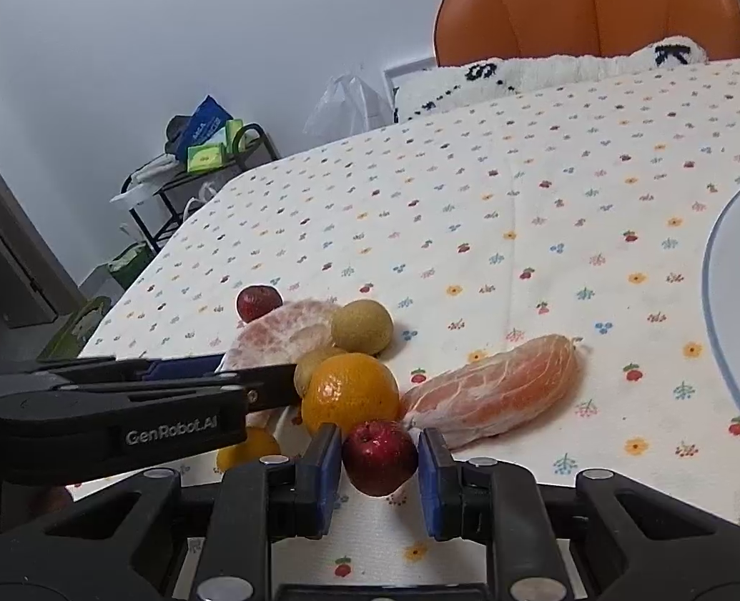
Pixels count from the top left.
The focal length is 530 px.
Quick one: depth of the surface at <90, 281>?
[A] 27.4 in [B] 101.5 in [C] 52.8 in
[B] 101.5 in

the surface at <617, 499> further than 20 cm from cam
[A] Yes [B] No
[B] No

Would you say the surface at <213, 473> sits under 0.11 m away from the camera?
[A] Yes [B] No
[B] No

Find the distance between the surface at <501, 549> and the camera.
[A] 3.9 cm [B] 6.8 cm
[B] 6.8 cm

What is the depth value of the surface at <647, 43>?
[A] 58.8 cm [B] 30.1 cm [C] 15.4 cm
[A] 58.8 cm

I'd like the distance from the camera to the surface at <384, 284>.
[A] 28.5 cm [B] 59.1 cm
[A] 28.5 cm

